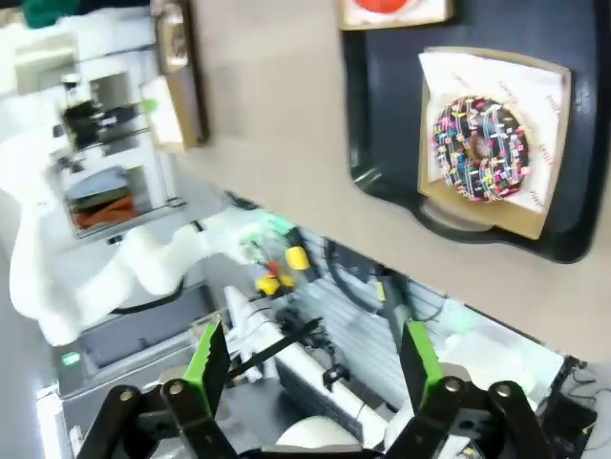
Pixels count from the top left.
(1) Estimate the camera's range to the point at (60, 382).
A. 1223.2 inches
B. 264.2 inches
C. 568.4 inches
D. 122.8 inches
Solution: D
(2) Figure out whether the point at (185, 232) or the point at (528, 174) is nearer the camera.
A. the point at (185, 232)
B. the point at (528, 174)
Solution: B
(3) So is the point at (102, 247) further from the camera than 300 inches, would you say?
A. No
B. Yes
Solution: A
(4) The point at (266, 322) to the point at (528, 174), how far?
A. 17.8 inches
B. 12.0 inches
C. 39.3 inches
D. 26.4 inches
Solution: C
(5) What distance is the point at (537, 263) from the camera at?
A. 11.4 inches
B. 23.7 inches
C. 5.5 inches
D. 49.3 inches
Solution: A
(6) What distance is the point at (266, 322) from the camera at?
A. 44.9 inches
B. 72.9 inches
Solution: A
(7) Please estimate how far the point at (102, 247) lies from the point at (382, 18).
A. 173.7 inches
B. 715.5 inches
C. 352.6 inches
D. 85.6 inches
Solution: A
